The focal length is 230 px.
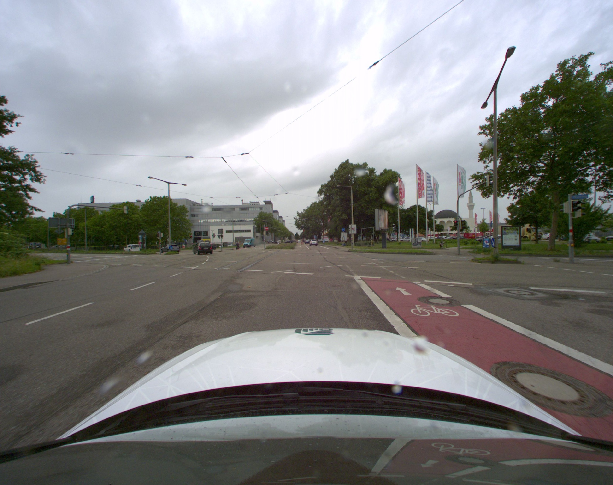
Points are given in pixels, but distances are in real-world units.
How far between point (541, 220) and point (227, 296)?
126 feet

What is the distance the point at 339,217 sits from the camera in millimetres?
59008

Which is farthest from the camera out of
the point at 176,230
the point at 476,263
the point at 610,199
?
the point at 176,230

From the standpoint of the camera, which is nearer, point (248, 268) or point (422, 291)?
point (422, 291)

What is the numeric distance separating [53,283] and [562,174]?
3327 cm

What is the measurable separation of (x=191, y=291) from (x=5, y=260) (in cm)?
1432

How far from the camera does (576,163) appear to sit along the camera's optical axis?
17.1 meters

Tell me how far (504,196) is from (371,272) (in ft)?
72.9

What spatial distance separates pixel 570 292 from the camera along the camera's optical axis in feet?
20.1

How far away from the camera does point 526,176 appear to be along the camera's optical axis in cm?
2077

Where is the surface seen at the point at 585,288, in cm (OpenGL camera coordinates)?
(800, -130, -654)

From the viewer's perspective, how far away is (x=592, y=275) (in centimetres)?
828

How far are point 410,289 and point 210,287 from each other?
21.5 ft

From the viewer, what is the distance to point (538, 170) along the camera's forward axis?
18830mm

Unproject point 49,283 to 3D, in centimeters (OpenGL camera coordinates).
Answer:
(-1127, -175, -1041)

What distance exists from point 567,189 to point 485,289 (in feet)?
73.2

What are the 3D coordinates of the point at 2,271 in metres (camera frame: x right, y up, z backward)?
(-14.87, -1.39, -11.69)

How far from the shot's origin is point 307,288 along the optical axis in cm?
739

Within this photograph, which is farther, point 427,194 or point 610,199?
point 427,194

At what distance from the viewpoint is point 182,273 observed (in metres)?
11.6

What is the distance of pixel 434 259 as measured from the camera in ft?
51.1

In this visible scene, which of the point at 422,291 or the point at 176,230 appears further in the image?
the point at 176,230

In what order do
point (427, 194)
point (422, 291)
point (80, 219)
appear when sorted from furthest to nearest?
point (80, 219) → point (427, 194) → point (422, 291)
